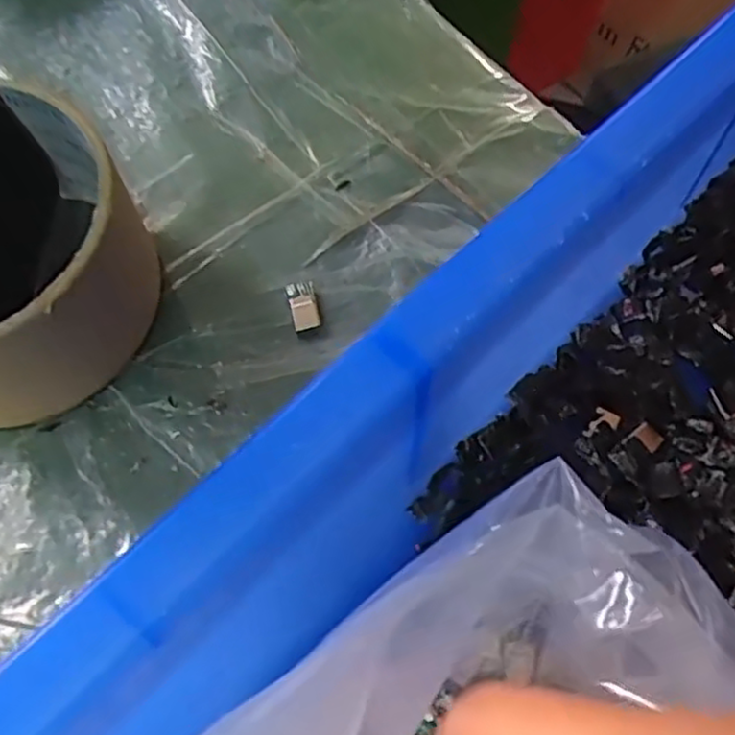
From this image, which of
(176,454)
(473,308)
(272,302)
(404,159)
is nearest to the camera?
(473,308)

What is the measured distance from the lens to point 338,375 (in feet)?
0.42

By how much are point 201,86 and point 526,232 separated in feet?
0.54

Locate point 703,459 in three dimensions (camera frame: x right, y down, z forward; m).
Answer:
(0.087, 0.024, 0.186)

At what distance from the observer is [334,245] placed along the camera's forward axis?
0.746ft

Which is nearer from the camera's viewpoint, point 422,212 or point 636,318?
point 636,318

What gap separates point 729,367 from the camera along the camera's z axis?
207 mm

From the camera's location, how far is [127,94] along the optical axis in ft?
0.84

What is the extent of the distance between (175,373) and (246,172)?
7.7 cm

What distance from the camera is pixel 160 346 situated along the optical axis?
0.691 ft

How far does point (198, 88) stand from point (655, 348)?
177 millimetres

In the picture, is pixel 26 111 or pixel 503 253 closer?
pixel 503 253

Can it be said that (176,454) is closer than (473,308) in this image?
No

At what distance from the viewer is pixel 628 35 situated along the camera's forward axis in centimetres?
119.3

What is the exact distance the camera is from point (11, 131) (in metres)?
0.21

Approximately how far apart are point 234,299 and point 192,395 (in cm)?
3.5

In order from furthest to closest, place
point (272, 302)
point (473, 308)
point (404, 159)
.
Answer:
point (404, 159)
point (272, 302)
point (473, 308)

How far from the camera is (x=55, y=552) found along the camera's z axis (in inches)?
7.11

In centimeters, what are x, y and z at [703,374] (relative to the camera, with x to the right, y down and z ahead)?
(9.6, 0.2, 20.7)

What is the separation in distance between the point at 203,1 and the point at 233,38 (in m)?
0.02

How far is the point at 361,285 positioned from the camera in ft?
0.73

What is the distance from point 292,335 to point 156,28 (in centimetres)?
13.9

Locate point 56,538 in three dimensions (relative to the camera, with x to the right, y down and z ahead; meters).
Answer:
(-0.078, 0.043, 0.182)
